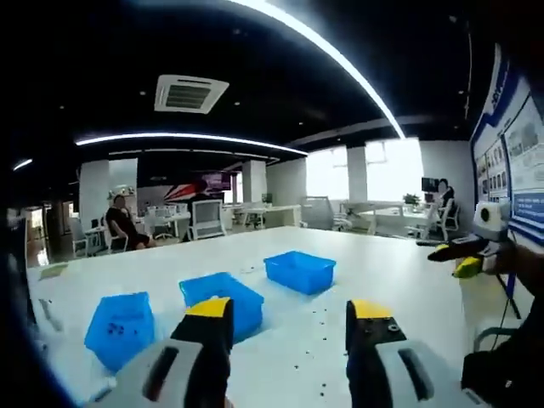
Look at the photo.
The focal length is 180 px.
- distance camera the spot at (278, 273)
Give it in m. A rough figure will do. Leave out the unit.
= 0.4
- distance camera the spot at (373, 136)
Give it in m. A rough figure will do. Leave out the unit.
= 3.9
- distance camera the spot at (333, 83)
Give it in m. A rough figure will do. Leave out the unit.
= 2.0
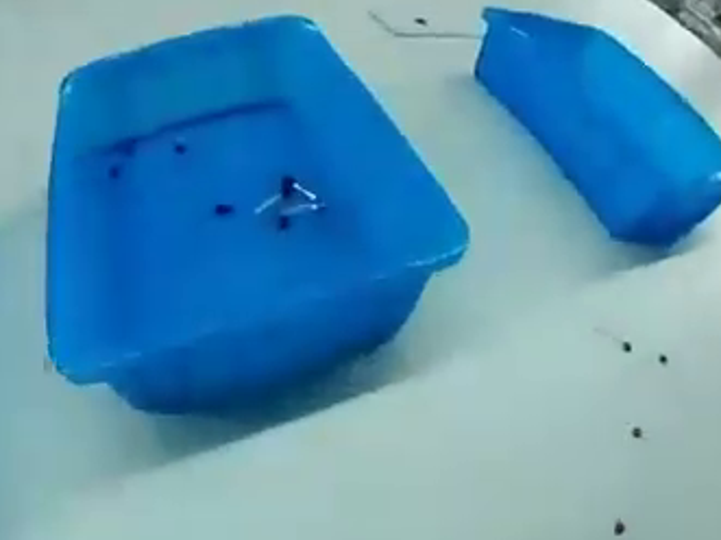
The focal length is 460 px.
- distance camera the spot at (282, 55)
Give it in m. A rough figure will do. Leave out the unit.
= 0.2
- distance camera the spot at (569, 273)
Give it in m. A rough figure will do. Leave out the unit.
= 0.2
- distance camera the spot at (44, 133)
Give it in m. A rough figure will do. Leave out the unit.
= 0.2
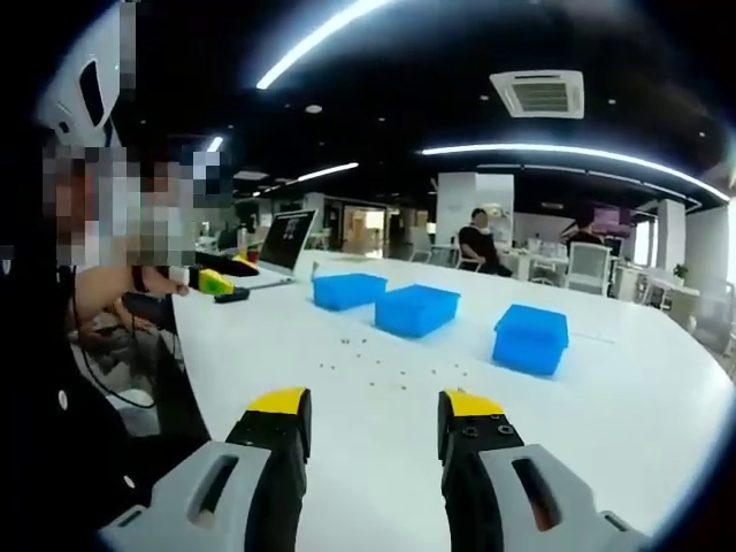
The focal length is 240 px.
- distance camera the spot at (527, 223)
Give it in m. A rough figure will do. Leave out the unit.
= 4.1
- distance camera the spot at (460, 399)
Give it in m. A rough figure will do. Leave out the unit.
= 0.1
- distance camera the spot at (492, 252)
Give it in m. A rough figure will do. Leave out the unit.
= 2.6
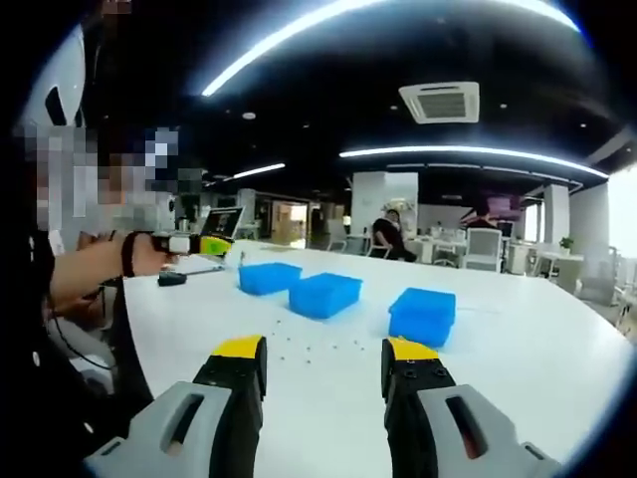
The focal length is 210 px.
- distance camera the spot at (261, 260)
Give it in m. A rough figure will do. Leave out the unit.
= 1.0
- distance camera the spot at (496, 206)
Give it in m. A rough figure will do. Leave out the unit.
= 2.2
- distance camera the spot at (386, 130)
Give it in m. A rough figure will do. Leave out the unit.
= 2.9
